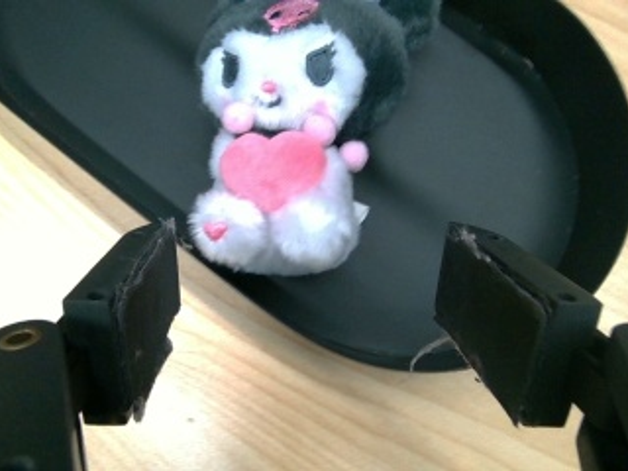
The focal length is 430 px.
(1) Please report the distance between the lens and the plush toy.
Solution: About 124 millimeters.
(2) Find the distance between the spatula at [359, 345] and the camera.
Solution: No spatula visible.
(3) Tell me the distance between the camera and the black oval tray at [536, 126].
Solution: About 186 millimeters.
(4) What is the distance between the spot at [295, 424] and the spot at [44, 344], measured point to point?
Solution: About 122 millimeters.
